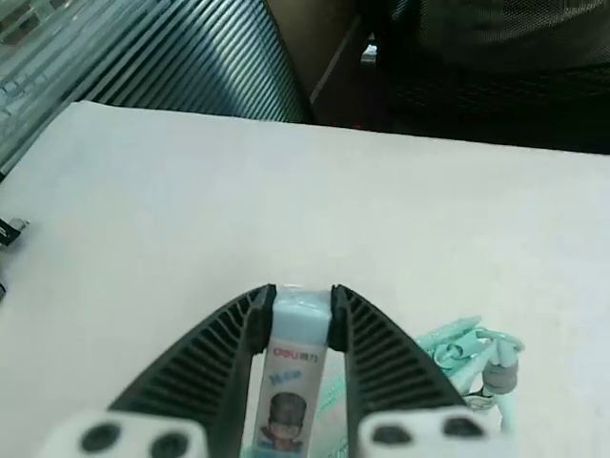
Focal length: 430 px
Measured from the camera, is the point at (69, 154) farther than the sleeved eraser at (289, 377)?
yes
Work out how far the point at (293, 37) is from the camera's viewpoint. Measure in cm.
114.2 cm
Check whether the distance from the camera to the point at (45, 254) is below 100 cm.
yes
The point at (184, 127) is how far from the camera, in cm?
55.9 cm
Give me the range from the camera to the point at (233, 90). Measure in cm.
101.0 cm
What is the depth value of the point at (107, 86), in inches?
28.9 in
